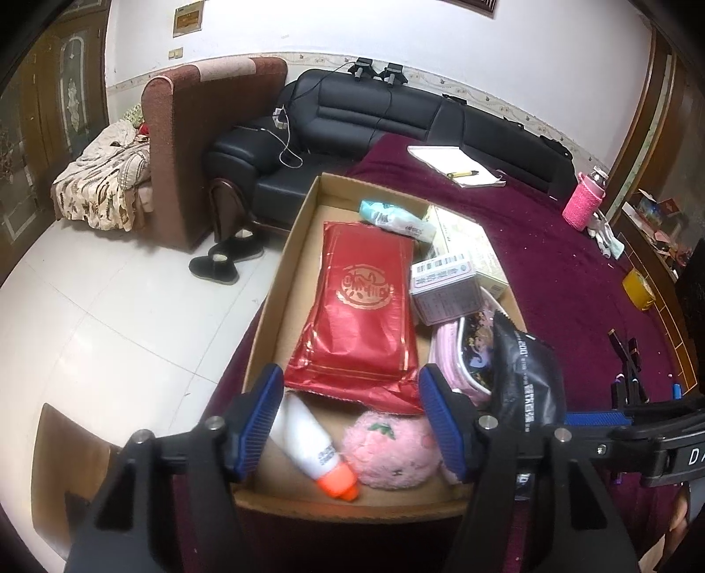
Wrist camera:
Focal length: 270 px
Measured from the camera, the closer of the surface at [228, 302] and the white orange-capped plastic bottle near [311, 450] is the white orange-capped plastic bottle near [311, 450].
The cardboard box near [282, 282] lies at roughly 19.5 cm from the camera.
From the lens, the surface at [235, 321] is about 107.6 cm away.
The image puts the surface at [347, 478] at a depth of 12.1 cm.
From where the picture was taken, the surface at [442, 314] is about 18.4 cm away.
